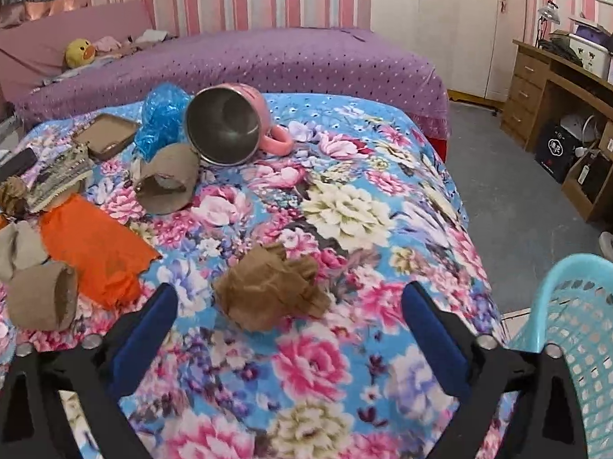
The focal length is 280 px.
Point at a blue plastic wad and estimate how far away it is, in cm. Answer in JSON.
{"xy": [161, 112], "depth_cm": 25.7}
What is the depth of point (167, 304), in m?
0.099
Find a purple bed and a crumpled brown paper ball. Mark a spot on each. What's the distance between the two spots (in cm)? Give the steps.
Purple bed: at (242, 60), depth ≈ 86.1 cm
Crumpled brown paper ball: at (271, 288), depth ≈ 12.1 cm
Gap in the image plane ≈ 54.8 cm
Depth gap = 86.1 - 12.1 = 74.0 cm
Total distance = √(gap in the image plane² + depth gap²) = √(54.8² + 74.0²) = 92.1 cm
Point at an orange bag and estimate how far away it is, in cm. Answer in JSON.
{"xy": [95, 243], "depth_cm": 17.6}
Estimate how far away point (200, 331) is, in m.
0.134
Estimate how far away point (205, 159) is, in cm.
26.5
